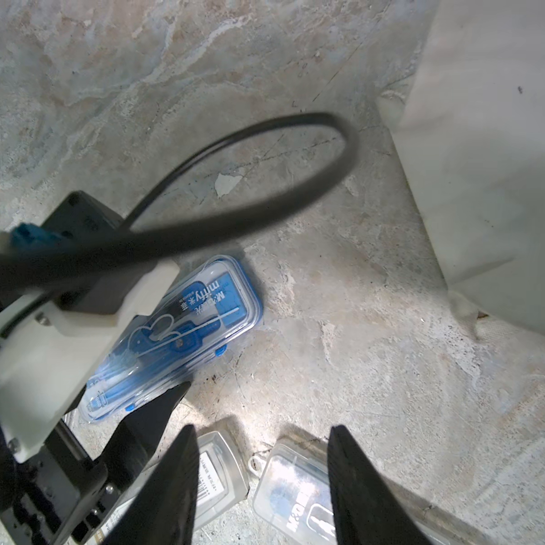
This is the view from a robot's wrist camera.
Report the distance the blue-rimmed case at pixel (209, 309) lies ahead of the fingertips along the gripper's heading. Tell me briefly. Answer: The blue-rimmed case at pixel (209, 309): 4.6 in.
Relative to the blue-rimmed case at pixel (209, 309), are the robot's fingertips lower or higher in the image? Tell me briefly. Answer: In the image, the robot's fingertips appear lower than the blue-rimmed case at pixel (209, 309).
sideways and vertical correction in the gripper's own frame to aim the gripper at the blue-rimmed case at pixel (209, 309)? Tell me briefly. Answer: Shift 1.3 in to the left and 1.2 in down.
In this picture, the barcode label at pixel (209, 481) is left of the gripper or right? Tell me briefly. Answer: For the barcode label at pixel (209, 481), it's left.
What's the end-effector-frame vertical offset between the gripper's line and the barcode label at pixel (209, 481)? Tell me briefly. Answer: Target offset 4.9 in down.
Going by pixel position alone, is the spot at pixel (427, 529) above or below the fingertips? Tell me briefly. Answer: The spot at pixel (427, 529) appears below the fingertips in the camera image.
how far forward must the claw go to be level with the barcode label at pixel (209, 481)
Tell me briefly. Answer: I'd say 2.5 in.
